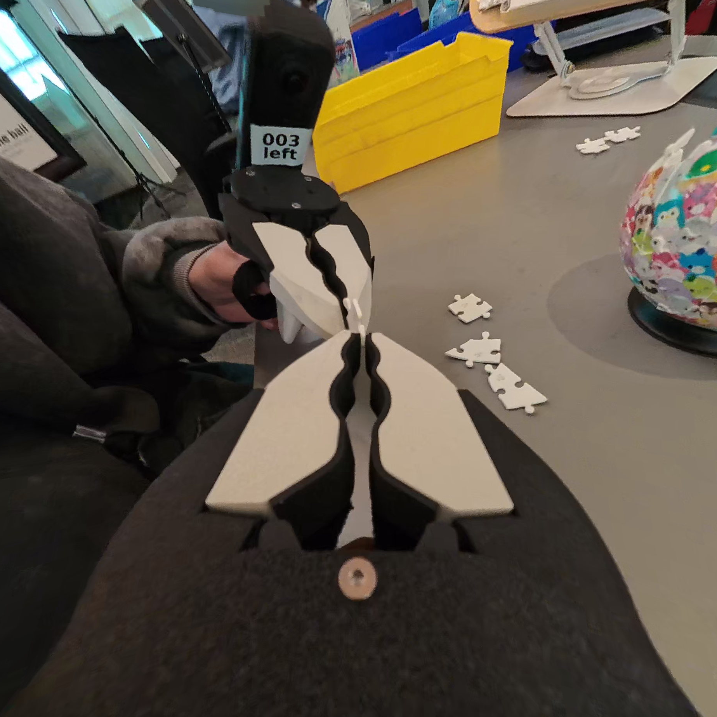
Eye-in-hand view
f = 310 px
Query: Given 10 cm, is pixel column 534, row 408 nearer the camera than that? Reply YES or NO.
Result: NO.
Query: Tell me the distance from the viewpoint to pixel column 6, row 122. (in cm) Round it.
Result: 44 cm.
Query: Say how far pixel column 566, row 236 is from pixel column 698, row 48. (in cm) Round it.
Result: 49 cm.
Query: How far away does pixel column 698, row 48 sit from the point where this was shot in cm? Round it.
Result: 46 cm.
Query: how far away is pixel column 667, row 332 from the camera in this shot
(in cm) Round it.
Result: 20 cm.
Query: How far away from the viewer does pixel column 394, row 172 sit in cm? Round it.
Result: 51 cm.
